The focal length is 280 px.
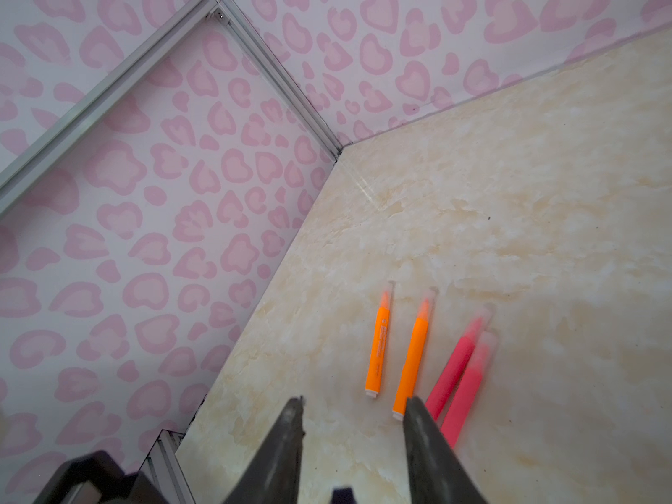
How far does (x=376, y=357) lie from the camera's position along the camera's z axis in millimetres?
324

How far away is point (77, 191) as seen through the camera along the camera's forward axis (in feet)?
1.623

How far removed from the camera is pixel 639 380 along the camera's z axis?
18.4 centimetres

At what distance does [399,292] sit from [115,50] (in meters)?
0.622

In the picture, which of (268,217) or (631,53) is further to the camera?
(268,217)

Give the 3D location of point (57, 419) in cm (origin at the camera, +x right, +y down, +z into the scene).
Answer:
(-45.4, 25.6, 48.6)

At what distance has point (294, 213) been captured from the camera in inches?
29.68

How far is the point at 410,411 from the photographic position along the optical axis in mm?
83

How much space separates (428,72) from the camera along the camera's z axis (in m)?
0.526

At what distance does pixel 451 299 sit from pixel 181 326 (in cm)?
53.8

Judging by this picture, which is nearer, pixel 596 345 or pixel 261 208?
pixel 596 345

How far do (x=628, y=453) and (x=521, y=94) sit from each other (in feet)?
1.421

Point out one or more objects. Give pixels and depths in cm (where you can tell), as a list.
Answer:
- purple pen [342, 494]
- aluminium post [283, 83]: 69.0 cm

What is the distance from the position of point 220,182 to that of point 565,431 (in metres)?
0.665

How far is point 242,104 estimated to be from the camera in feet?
2.168

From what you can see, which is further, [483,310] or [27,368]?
[27,368]

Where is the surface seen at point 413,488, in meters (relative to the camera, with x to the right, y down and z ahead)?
(0.023, 0.064, 0.080)

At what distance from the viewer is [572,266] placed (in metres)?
0.248
